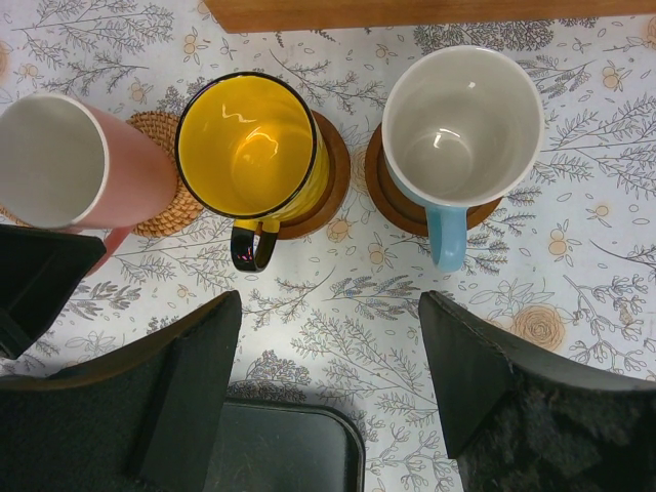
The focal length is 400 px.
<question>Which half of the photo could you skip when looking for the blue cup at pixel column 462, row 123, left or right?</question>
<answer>left</answer>
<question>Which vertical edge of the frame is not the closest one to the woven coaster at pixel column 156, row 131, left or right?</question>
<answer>right</answer>
